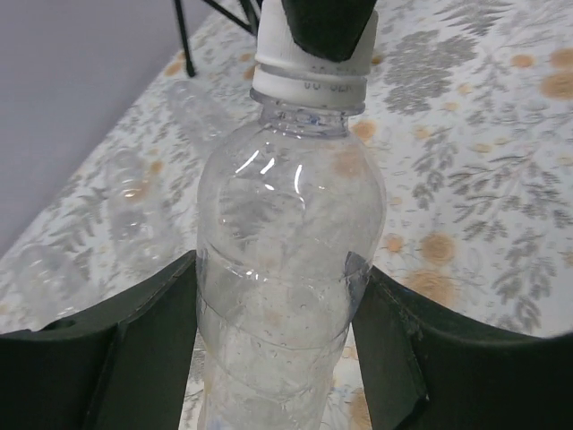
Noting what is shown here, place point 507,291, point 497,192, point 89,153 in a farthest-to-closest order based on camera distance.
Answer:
point 89,153 > point 497,192 > point 507,291

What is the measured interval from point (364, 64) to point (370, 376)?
92 mm

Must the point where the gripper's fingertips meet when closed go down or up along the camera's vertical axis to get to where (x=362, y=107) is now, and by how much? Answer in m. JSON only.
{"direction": "up", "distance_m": 0.049}

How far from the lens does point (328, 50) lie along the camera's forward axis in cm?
8.2

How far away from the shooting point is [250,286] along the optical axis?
0.10 m

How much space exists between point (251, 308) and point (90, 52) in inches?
26.19

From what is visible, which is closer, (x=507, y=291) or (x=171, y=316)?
(x=171, y=316)

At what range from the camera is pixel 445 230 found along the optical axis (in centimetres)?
32.0

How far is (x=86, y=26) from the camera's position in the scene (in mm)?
583

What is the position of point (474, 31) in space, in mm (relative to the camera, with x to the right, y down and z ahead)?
(244, -234, 435)

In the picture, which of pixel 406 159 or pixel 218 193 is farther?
pixel 406 159

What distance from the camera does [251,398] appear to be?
0.12m

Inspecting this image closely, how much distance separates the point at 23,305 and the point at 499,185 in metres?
0.60

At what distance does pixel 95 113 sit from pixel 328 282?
2.178 ft

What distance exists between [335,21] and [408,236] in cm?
28.0

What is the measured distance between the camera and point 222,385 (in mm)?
124

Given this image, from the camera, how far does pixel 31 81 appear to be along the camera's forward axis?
0.54 m

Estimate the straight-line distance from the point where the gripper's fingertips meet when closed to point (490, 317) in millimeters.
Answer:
215

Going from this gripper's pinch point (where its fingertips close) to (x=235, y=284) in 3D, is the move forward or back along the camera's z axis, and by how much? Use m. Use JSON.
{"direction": "back", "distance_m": 0.045}

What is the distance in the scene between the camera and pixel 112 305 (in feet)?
0.29

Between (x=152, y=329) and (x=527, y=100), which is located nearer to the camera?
(x=152, y=329)

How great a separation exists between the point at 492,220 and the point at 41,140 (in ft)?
2.14

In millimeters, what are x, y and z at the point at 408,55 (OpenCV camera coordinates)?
(169, -214, 456)

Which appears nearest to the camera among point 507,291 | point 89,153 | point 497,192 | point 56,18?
point 507,291

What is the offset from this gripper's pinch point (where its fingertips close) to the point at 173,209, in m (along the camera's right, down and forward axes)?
(-0.140, -0.030, 0.318)

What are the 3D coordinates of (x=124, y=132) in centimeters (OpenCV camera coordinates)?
(-27.3, -15.2, 61.6)

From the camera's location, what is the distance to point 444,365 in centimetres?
6.2
